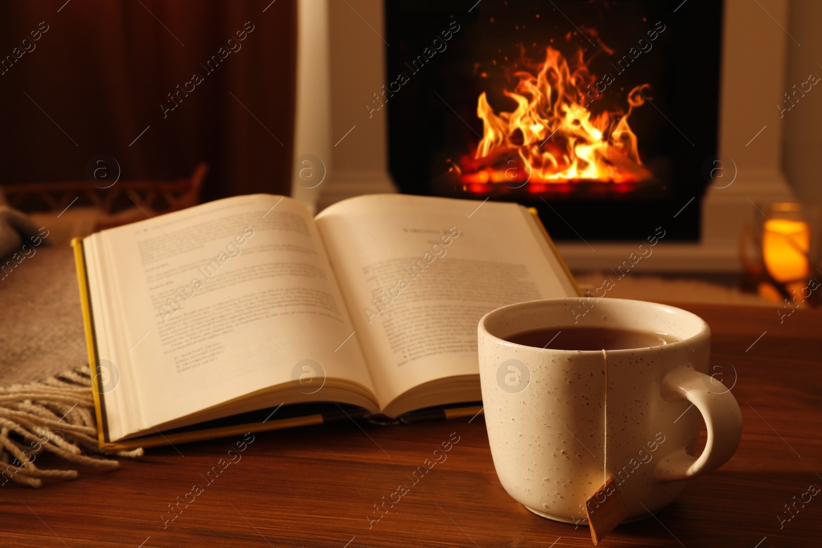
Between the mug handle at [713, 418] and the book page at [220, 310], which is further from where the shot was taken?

book page

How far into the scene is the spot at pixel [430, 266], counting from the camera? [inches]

25.2

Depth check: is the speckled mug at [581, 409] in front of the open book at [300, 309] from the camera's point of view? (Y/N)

Y

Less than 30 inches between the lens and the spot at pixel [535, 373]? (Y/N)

Y

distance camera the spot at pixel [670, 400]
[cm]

46.2

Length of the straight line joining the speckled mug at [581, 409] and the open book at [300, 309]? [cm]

19.4

